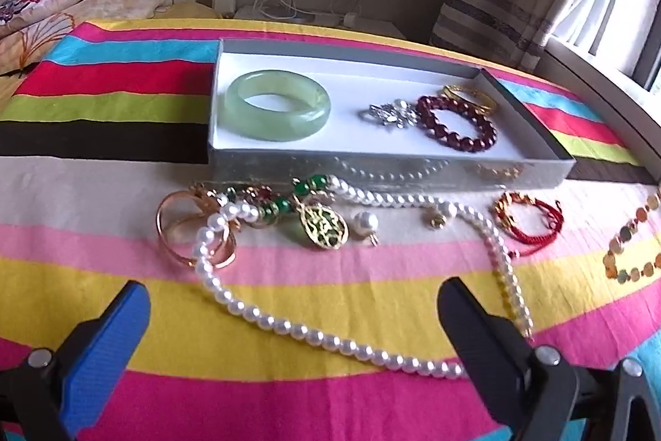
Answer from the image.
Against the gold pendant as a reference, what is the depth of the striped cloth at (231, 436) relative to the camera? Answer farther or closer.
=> closer
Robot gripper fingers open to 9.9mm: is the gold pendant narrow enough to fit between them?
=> no
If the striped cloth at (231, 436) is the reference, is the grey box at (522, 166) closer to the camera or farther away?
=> farther
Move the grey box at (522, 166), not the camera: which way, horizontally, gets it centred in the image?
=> left
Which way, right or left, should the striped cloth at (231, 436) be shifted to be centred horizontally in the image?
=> right
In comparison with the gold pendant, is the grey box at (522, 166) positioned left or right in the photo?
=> right
